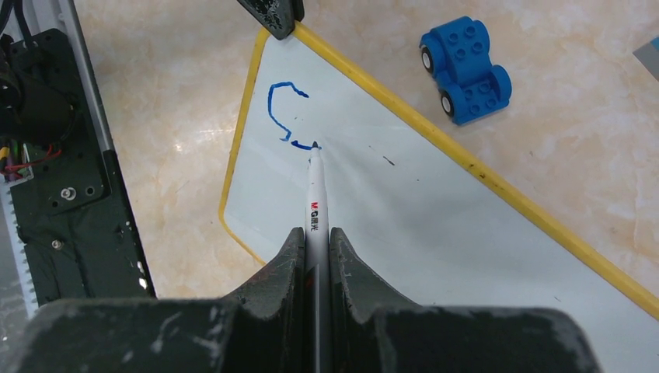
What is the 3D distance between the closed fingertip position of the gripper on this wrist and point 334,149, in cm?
5.8

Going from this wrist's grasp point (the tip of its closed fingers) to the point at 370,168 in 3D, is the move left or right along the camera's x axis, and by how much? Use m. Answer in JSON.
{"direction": "right", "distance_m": 0.026}

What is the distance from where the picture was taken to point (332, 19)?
1.154 feet

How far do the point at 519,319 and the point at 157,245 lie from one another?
14.59 inches

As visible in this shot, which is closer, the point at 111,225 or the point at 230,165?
the point at 230,165

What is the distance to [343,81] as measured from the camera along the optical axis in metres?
0.161

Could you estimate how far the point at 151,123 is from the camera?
358 millimetres

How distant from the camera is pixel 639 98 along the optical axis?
12.53 inches

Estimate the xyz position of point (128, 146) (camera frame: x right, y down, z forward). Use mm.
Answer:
(-216, -45, 357)

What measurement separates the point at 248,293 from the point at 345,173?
12.4cm

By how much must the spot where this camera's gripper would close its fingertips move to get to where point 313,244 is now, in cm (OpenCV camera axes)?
(-0.2, -0.1, -2.9)

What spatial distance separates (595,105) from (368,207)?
11.07 inches

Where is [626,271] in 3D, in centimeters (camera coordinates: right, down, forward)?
(27.2, 7.6, 30.4)

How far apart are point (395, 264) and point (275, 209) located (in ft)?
0.317

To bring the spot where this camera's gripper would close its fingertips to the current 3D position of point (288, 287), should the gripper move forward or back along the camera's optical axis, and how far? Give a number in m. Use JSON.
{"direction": "back", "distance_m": 0.069}

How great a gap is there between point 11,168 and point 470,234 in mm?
432

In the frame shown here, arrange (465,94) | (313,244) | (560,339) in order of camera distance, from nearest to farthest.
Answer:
(560,339), (313,244), (465,94)

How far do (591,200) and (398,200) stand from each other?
0.248 meters

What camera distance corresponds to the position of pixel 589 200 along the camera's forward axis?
313 millimetres

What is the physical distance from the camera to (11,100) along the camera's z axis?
27.3cm

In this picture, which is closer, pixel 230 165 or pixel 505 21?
pixel 230 165

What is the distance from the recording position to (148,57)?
1.200 feet

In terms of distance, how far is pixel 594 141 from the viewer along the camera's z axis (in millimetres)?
318

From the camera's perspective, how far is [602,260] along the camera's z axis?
0.454ft

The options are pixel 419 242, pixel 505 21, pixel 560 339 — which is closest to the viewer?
pixel 560 339

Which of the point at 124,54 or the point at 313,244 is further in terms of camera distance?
the point at 124,54

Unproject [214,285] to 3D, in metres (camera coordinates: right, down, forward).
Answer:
(-0.115, 0.097, 0.335)
